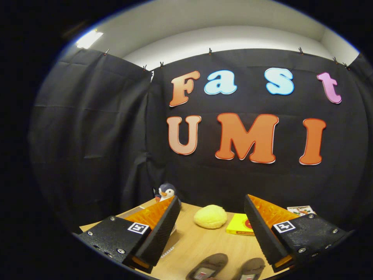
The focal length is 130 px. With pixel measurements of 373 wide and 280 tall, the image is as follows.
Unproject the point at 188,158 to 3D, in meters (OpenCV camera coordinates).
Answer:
(0.014, 0.167, 0.963)

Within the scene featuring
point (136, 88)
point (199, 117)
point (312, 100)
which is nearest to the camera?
point (312, 100)

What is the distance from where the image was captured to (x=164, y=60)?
4.343 feet

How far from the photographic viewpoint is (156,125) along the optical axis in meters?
1.207

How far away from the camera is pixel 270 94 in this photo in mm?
626

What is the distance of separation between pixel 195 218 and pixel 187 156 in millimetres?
538

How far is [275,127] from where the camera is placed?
2.007 feet

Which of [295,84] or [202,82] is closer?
[295,84]

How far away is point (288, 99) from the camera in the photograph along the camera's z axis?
0.556m

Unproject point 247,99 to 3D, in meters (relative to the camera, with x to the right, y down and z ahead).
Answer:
(0.382, -0.308, 0.715)

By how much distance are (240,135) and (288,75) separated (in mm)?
609

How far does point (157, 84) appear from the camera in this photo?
1259mm

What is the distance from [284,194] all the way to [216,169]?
0.496 meters

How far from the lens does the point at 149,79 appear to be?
4.346 feet

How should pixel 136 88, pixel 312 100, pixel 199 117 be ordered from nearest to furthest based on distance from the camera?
pixel 312 100 < pixel 199 117 < pixel 136 88

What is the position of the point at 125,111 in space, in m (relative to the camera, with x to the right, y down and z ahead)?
(-0.595, -0.306, 1.104)

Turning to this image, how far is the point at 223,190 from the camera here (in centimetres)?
77.7

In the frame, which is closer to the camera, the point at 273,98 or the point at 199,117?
the point at 273,98

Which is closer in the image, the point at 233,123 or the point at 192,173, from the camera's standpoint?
the point at 233,123

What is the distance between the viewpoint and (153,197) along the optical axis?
45.56 inches

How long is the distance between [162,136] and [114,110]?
0.553m

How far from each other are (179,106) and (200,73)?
1.205 ft

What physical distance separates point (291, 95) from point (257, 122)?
1.040 feet
